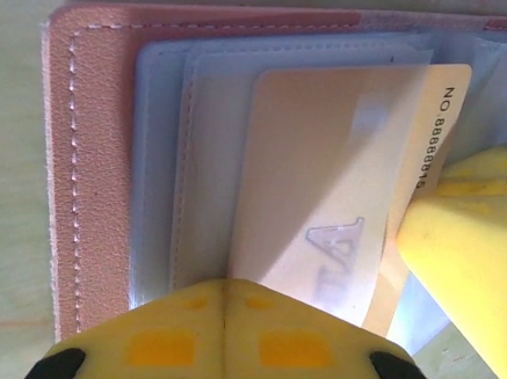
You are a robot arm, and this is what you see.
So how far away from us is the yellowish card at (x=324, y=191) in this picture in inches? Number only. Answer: 3.7
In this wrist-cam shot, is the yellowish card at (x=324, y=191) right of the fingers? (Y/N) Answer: Y
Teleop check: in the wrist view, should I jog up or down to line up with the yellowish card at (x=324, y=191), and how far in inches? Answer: up 0.6
